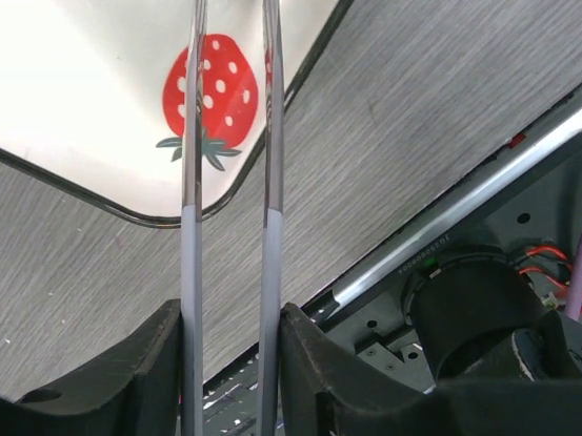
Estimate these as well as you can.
Determine whether the strawberry tray near (44, 79) is positioned to the right of the gripper in the frame. Answer in JSON.
Answer: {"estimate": false}
After a 73 mm push forward along its pointing axis, is the end effector still shy of the strawberry tray near (44, 79)? Answer in JSON.
Answer: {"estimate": true}
